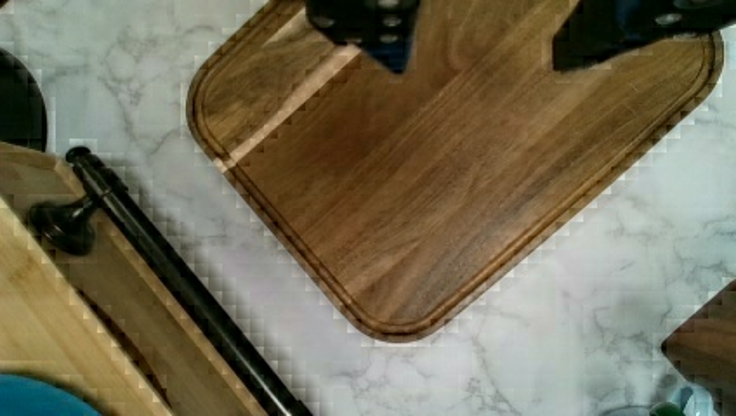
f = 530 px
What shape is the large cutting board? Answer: It is a rectangle with rounded corners.
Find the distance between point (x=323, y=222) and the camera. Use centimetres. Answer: 45.6 cm
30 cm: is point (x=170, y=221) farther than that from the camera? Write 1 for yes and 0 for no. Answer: 1
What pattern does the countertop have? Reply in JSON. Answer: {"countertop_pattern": "grey marble veining"}
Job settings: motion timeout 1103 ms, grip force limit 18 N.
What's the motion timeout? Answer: The motion timeout is 1103 ms.
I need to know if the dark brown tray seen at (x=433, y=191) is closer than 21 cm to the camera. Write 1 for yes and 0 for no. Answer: 0
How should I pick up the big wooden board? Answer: Grip opposite edges and keep it level.
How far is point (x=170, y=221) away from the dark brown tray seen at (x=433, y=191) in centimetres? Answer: 23.8 cm
